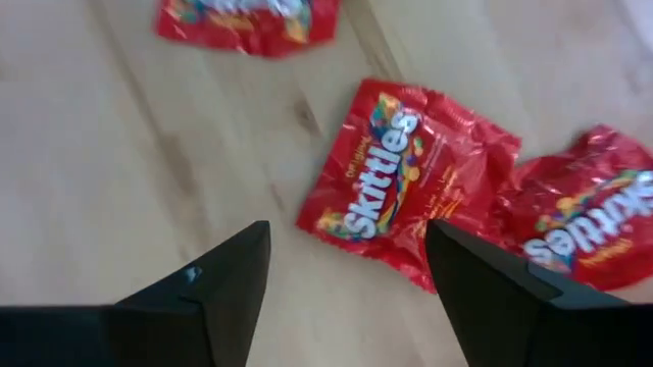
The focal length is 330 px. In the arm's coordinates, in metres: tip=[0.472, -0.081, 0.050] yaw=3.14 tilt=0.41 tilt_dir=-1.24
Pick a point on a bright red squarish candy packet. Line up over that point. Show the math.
Bright red squarish candy packet: pixel (420, 161)
Going straight down, the gripper lands at: (361, 226)
Gap right in the picture ~ 0.025 m
Gap up in the picture ~ 0.028 m
Picture right, in the arm's axes = (cos(yaw), sin(yaw)) = (cos(3.14), sin(3.14)) = (-1.000, 0.002)
Picture up, in the arm's axes = (-sin(yaw), cos(yaw)) = (-0.002, -1.000)
Move = gap right * picture right + gap up * picture up = 0.025 * (-1.000, 0.002) + 0.028 * (-0.002, -1.000) = (-0.025, -0.028) m
Target = tip + move = (0.472, -0.081) + (-0.025, -0.028) = (0.447, -0.109) m
Distance to move = sqrt((-0.025)**2 + (-0.028)**2) = 0.038 m
Lined up before moving (within 0.02 m)? 0.038 >= 0.02, so no
